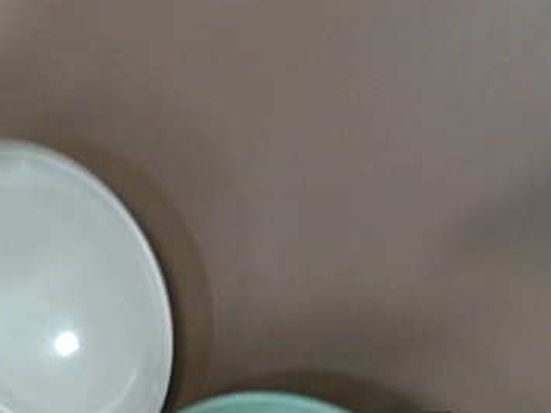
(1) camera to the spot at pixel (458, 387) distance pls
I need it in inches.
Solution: ~11.1 inches
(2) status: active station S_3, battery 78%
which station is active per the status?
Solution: The active station is S_3.
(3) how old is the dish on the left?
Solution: can't tell from a photo
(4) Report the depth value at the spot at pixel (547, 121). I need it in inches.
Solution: ~10.3 inches
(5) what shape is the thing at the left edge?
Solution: round, partly cut off
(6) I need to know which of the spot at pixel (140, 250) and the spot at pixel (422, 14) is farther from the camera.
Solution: the spot at pixel (140, 250)
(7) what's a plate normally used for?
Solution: It's normally used for holding or serving food.
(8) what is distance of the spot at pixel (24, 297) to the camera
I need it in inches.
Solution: ~13.9 inches
